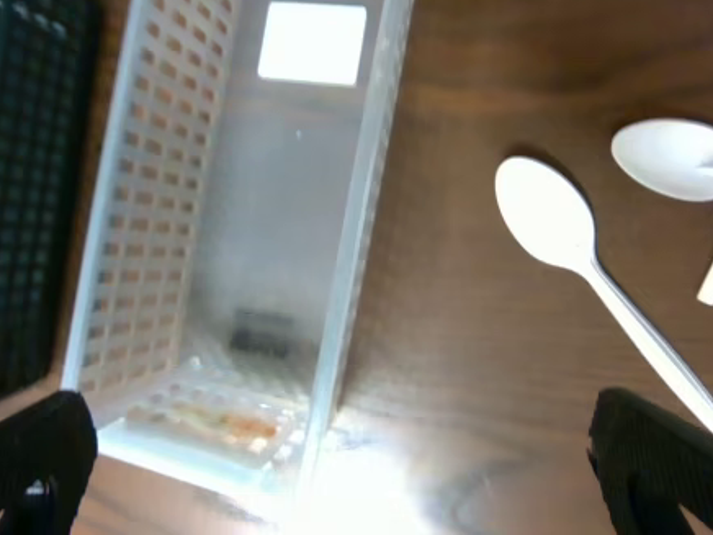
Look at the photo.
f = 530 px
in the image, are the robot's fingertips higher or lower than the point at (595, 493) higher
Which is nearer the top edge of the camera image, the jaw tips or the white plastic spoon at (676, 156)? the white plastic spoon at (676, 156)
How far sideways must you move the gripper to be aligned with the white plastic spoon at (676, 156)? right 17.1 cm
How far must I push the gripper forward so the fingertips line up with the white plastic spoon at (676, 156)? 18.6 cm
